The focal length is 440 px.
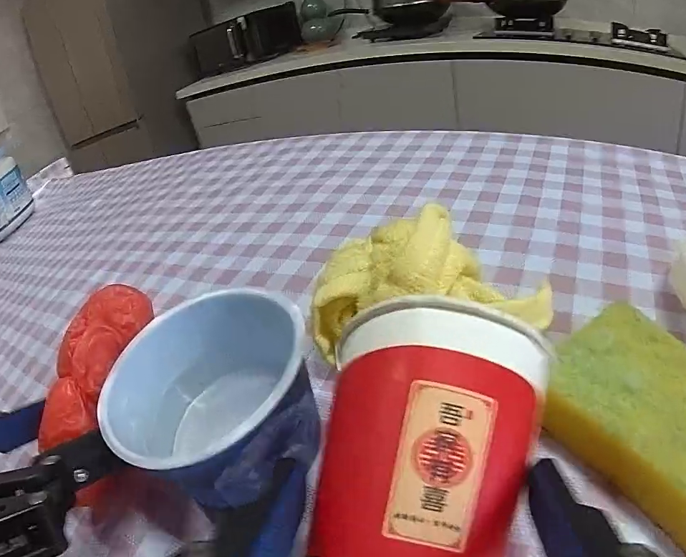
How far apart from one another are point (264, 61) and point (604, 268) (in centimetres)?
196.7

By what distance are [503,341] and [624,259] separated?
0.155 m

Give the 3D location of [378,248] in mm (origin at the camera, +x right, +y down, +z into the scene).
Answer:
(14, -12, 170)

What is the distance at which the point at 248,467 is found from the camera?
0.390ft

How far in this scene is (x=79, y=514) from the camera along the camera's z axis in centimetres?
16.1

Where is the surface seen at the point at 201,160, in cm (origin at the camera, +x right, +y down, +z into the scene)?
(-18.1, -15.3, 52.5)

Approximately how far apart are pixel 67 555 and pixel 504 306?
226 mm

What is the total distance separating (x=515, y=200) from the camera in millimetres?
276

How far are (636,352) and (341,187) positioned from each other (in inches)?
10.25

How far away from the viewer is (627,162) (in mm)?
296

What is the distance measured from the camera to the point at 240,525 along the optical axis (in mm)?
81

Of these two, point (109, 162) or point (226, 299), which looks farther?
point (109, 162)

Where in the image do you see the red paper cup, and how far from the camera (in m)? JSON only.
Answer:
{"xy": [425, 461], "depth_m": 0.092}

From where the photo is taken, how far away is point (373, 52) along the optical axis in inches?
56.72

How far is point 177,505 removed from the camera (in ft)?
0.509

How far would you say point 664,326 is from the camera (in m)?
0.164

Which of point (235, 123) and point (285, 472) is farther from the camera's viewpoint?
point (235, 123)

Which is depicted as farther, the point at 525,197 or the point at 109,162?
the point at 109,162
